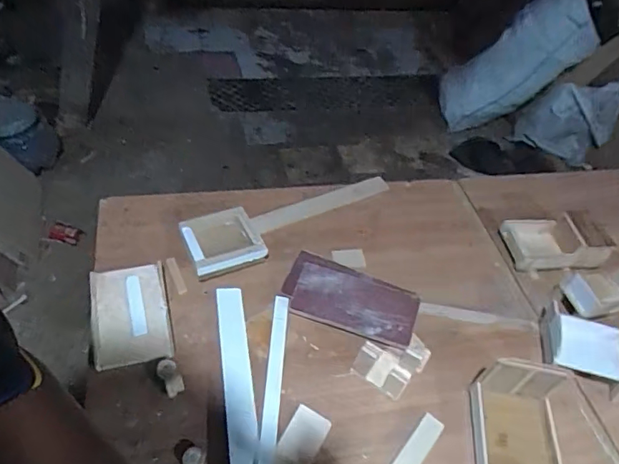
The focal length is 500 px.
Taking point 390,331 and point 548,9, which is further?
point 548,9

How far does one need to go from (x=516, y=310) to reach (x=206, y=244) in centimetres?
58.6

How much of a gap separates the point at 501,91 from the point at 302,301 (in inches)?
73.65

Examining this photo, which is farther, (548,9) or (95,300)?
(548,9)

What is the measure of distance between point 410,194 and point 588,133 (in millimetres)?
1735

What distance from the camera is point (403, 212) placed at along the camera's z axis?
1042mm

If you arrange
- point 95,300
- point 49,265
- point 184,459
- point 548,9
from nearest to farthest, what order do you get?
point 184,459
point 95,300
point 49,265
point 548,9

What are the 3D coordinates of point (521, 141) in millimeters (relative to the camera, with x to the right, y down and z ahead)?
(980, -420, 2292)

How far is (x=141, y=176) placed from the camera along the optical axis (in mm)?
1925

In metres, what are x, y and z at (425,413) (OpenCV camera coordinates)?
(0.179, 0.279, 0.760)

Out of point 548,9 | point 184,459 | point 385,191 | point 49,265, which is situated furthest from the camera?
point 548,9

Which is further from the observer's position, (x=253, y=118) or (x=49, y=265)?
(x=253, y=118)

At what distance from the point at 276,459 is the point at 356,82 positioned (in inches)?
82.45

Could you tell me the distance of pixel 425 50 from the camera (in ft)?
8.870

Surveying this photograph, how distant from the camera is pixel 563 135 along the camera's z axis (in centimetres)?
232.4

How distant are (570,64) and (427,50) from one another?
2.359ft

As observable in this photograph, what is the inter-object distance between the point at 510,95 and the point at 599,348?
5.843ft

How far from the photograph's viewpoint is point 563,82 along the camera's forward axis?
7.709ft

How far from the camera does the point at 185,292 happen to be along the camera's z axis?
85.0 centimetres

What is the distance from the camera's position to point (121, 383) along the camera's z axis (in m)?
0.730

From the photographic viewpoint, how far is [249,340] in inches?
32.01

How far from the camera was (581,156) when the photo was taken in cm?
228.0

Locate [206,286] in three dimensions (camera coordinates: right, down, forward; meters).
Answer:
(-0.179, 0.095, 0.866)
